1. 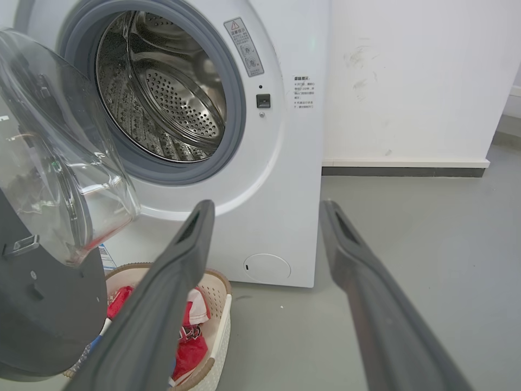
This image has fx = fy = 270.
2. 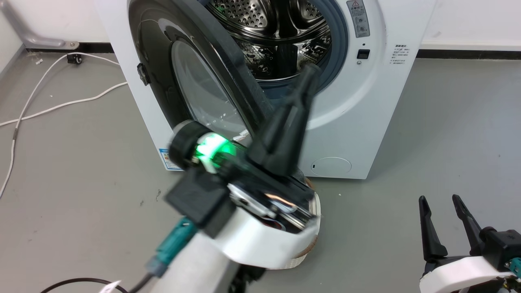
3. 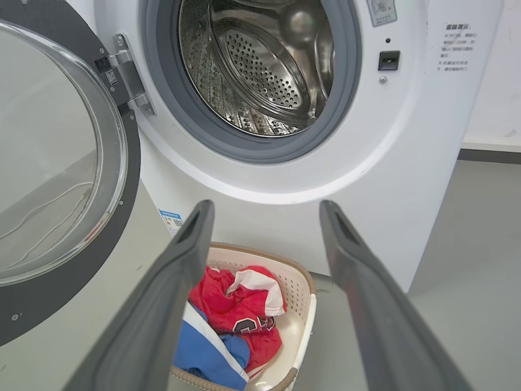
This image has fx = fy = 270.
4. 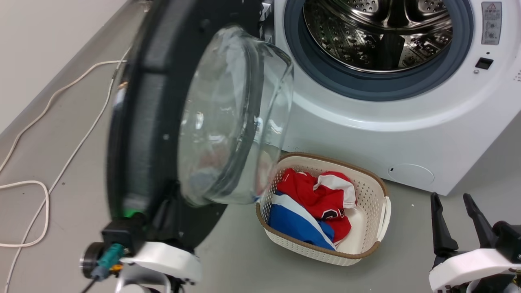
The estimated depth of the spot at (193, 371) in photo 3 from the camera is 42 cm.
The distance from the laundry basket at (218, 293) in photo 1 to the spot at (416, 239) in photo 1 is 62 cm.
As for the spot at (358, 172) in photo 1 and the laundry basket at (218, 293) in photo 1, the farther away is the spot at (358, 172) in photo 1.
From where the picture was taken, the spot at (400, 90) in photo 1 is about 91 cm away.
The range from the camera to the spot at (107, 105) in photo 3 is 42 cm.
